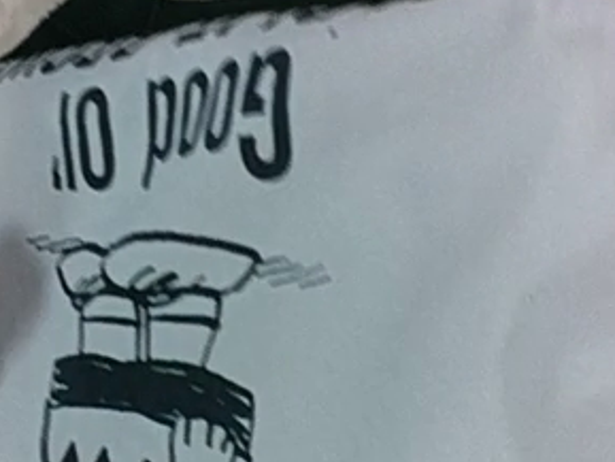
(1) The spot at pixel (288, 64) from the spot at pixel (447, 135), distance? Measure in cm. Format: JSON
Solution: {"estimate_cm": 4.1}
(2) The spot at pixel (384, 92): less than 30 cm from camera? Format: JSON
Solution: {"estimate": true}
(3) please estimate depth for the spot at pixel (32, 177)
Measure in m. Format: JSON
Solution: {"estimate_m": 0.223}
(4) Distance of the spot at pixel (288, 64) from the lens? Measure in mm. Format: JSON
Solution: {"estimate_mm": 158}
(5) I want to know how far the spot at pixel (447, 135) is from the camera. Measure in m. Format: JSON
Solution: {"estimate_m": 0.139}
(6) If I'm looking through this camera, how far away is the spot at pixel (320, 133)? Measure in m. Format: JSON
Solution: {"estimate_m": 0.154}
